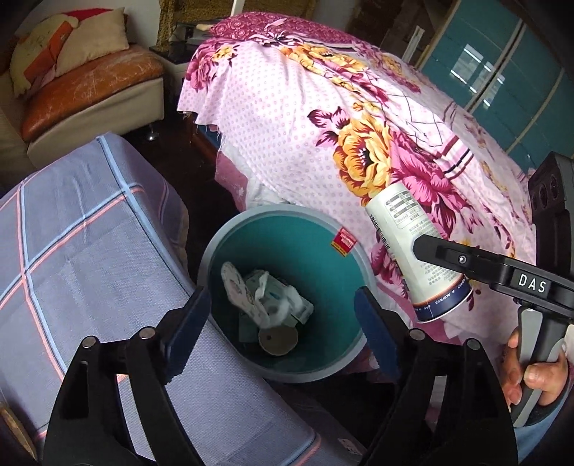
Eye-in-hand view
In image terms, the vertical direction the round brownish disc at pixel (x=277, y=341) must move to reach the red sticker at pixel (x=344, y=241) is up.
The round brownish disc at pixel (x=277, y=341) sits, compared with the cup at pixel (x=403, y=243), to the left in the photo.
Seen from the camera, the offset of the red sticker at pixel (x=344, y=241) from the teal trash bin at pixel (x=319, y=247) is 31 millimetres right, 12 millimetres up and 38 millimetres back.
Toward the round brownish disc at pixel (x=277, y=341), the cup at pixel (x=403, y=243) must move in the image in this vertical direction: down.
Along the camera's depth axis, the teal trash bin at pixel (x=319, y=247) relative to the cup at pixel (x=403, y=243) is farther.
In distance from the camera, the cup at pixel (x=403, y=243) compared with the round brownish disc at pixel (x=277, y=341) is closer.
